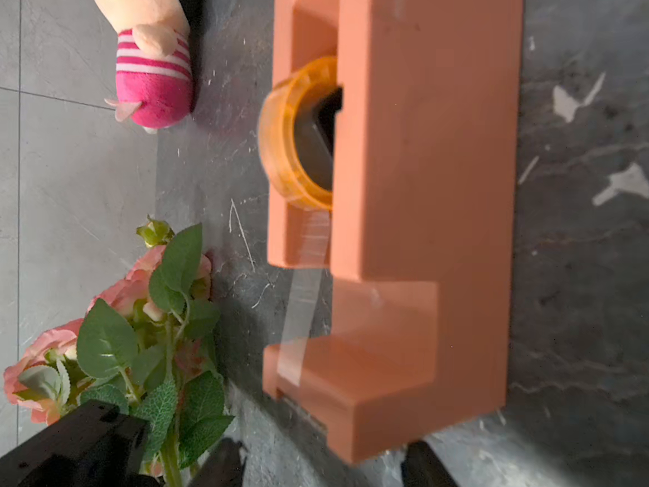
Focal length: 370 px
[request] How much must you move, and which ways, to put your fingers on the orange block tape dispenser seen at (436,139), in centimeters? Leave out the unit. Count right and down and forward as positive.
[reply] (+2.4, -6.9, +2.4)
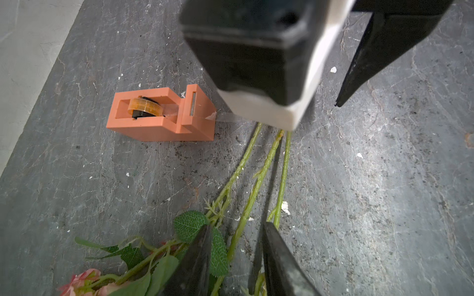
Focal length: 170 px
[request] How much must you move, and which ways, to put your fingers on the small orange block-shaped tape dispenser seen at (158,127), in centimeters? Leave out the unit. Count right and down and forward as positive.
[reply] (-8.4, -2.0, +10.4)
